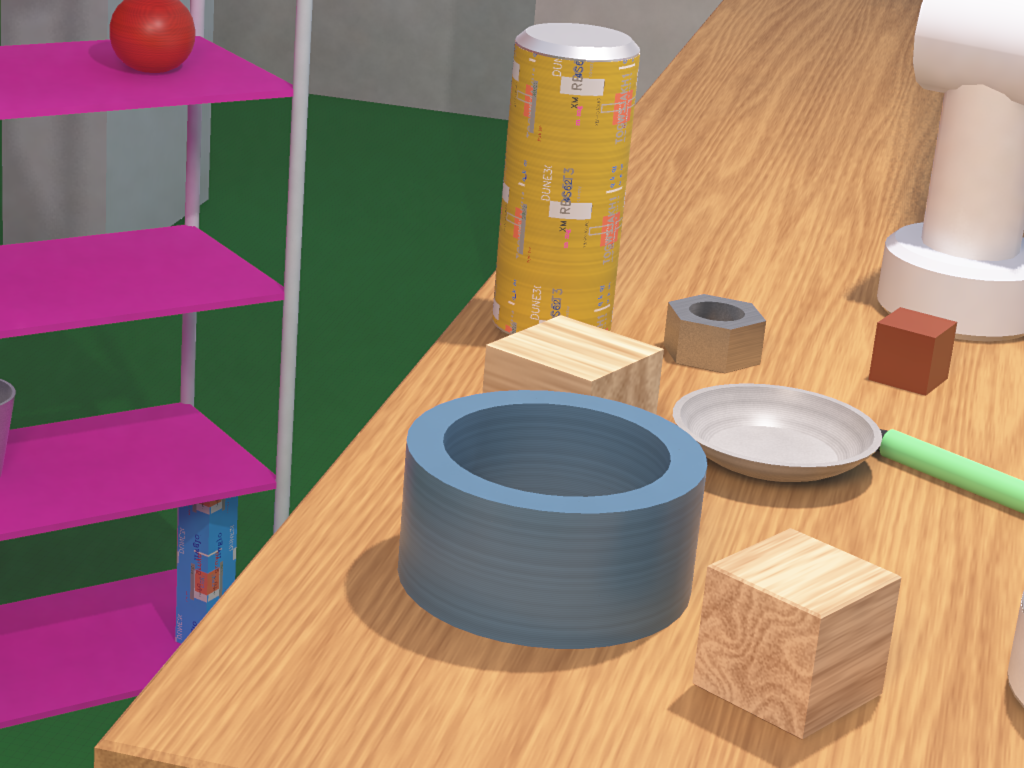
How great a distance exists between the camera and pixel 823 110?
4.473ft

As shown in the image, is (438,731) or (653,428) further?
(653,428)

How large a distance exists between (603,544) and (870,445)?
0.187 m

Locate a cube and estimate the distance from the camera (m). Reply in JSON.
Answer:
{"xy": [912, 351], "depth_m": 0.906}

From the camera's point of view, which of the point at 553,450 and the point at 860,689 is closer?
the point at 860,689

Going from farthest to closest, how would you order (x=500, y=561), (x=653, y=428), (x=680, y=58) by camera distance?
1. (x=680, y=58)
2. (x=653, y=428)
3. (x=500, y=561)

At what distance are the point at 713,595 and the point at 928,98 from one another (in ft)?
2.759

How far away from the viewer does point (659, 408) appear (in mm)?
871

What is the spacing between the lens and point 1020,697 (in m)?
0.659

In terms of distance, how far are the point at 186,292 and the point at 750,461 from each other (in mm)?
1288

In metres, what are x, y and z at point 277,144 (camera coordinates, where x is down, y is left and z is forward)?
(-0.449, 0.440, 3.972)

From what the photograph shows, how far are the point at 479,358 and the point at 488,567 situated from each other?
24.7 cm

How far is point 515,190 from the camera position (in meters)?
0.904

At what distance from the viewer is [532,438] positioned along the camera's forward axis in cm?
74.4

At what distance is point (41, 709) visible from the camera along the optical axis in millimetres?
2052

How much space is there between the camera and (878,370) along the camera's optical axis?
0.917m

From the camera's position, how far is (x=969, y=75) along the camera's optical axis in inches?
37.33

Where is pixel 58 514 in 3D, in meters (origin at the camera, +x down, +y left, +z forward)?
(0.123, 0.428, 1.999)
